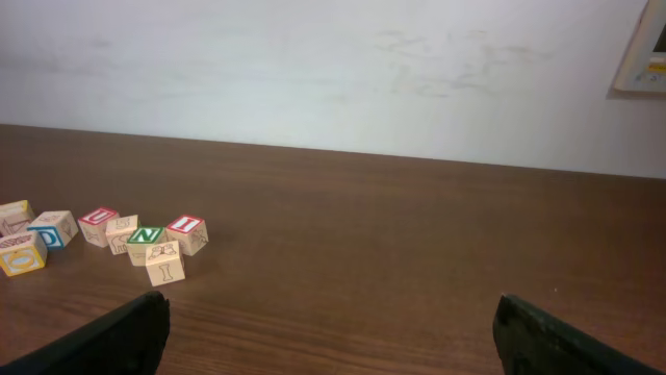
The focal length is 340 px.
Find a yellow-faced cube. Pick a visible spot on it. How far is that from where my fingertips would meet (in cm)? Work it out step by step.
Where the fingertips would meet: pixel (329, 310), depth ~ 9.5 cm
Yellow-faced cube: pixel (24, 251), depth ~ 33.5 cm
Forward = object depth - fingertip depth = 33.5 - 9.5 = 24.0 cm
Right of the fingertips ~ -30.6 cm
Down from the fingertips ~ 3.0 cm
Distance = sqrt(forward**2 + right**2 + down**2) = sqrt(24.0**2 + (-30.6)**2 + 3.0**2) = 39.0 cm
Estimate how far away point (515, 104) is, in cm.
55.0
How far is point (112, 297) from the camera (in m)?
0.317
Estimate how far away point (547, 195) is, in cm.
51.1
